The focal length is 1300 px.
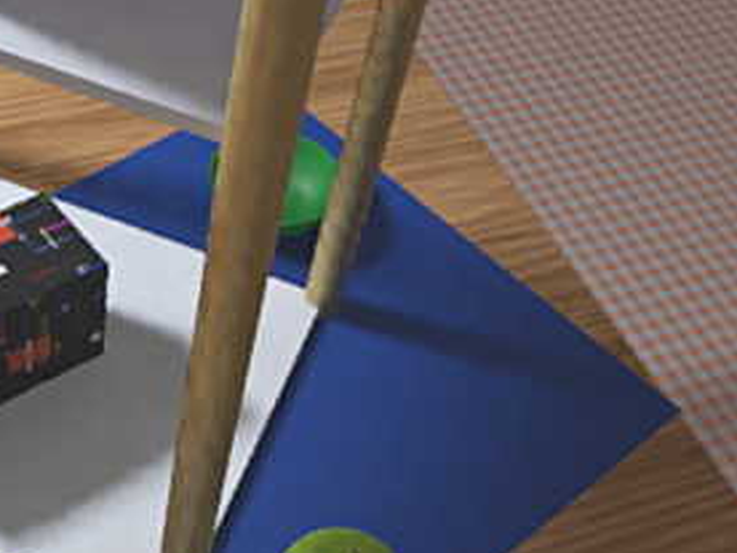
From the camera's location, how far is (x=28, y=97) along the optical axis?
83.5cm

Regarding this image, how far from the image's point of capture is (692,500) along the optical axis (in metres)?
0.721

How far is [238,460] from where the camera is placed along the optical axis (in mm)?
668

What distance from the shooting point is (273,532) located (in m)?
0.650

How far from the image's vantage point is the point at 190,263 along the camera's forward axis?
755 millimetres

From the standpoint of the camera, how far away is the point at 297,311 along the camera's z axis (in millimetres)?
747

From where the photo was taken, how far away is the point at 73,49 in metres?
0.392

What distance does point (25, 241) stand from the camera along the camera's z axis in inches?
25.31
